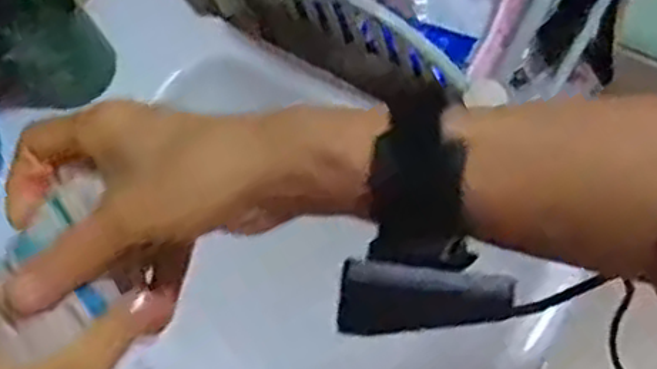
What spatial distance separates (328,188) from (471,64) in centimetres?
31.8

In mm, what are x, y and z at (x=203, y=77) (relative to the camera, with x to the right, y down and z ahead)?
(-93, -81, 671)

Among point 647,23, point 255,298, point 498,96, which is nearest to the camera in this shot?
point 498,96

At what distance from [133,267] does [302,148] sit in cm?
10.4

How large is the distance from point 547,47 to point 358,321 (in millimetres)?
563

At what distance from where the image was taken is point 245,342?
740 millimetres

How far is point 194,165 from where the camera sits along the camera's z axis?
0.367 metres

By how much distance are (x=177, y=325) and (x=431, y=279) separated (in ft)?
1.376

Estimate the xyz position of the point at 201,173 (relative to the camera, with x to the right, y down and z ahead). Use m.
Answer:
(-0.051, -0.005, 0.365)

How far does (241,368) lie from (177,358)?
5.1 cm

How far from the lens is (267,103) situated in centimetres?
65.1

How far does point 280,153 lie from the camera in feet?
1.173

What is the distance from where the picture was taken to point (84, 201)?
38.0 cm

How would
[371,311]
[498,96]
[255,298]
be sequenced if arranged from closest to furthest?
[371,311] < [498,96] < [255,298]

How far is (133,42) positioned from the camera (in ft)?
2.302

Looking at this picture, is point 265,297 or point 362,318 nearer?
point 362,318

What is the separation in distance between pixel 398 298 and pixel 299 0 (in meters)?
0.359

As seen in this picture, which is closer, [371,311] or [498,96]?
[371,311]

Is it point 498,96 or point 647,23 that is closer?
point 498,96

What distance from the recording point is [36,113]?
66.6cm

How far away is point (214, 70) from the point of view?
0.673 m

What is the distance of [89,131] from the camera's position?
1.254ft

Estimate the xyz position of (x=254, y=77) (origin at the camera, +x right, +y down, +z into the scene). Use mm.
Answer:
(-54, -80, 661)
